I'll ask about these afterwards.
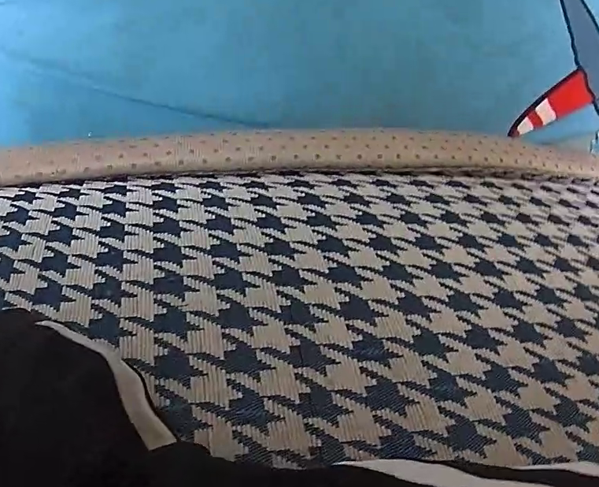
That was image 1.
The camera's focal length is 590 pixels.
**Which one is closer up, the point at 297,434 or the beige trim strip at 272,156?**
point at 297,434

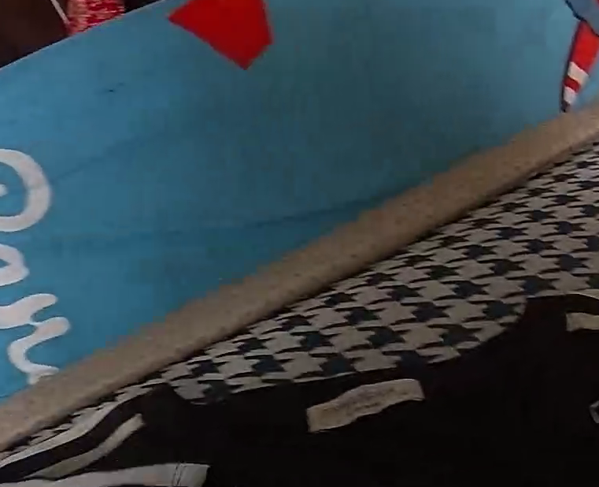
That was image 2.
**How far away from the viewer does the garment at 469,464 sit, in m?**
0.176

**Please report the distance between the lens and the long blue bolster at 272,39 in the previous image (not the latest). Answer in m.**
0.343

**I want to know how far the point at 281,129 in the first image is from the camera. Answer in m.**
0.348

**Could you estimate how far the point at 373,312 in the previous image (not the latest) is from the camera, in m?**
0.234

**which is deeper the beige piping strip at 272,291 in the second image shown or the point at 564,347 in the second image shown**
beige piping strip at 272,291 in the second image shown

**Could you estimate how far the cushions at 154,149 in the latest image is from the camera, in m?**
0.304

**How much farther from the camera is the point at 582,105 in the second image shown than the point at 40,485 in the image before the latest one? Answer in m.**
0.293

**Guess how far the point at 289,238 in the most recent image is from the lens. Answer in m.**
0.329

